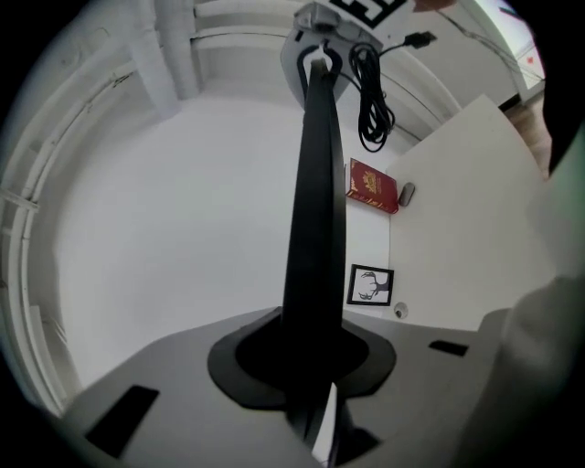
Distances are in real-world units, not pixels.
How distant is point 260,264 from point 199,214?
0.28 m

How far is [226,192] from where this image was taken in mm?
467

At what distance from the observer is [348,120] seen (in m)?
0.69

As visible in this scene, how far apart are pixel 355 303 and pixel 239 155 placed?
0.75 meters

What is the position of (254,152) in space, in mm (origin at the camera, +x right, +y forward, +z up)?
(-168, 521, 353)

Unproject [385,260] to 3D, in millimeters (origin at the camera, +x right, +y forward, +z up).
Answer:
(407, 548, -115)

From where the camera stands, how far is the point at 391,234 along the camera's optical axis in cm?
56.4

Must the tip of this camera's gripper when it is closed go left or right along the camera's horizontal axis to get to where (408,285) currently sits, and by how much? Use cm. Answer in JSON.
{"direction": "right", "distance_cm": 42.8}

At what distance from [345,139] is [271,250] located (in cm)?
71.2

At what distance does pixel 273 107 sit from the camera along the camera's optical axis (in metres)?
0.60

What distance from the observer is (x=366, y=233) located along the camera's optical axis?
1.815ft

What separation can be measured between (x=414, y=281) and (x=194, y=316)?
0.79m

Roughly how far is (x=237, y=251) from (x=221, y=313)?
0.21 metres

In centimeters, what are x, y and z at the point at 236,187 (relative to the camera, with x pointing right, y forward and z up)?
(-21.7, 47.8, 17.8)

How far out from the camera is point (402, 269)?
0.47 m

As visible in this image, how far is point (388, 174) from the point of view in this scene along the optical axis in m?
0.63

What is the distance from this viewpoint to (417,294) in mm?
374

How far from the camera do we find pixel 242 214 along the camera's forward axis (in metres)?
0.47

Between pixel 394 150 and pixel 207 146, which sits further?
pixel 394 150

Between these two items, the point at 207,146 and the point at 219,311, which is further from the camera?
the point at 207,146

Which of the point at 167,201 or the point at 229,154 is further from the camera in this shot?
the point at 229,154

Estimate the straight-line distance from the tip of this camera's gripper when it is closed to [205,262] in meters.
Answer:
0.43

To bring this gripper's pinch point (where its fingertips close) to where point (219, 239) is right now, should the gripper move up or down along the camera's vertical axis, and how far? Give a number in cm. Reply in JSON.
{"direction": "up", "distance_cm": 4.1}

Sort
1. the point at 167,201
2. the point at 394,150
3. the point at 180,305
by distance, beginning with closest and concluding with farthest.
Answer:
the point at 180,305
the point at 167,201
the point at 394,150

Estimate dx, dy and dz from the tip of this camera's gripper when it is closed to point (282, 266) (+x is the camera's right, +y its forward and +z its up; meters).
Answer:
(-0.047, 0.351, -0.053)

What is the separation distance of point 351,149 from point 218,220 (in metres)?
0.73

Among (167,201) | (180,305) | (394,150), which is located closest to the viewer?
(180,305)
